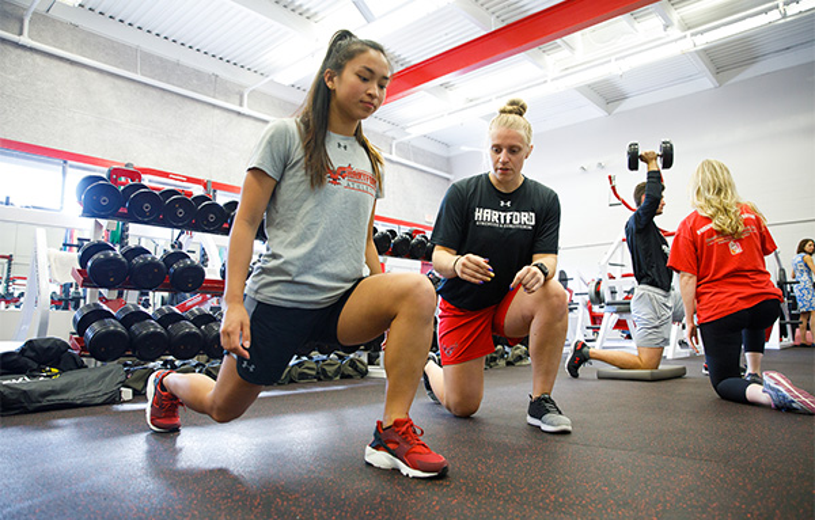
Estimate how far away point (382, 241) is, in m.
3.92
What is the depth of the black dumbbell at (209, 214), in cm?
320.1
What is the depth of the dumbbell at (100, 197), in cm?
282.6
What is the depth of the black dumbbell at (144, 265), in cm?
289.8
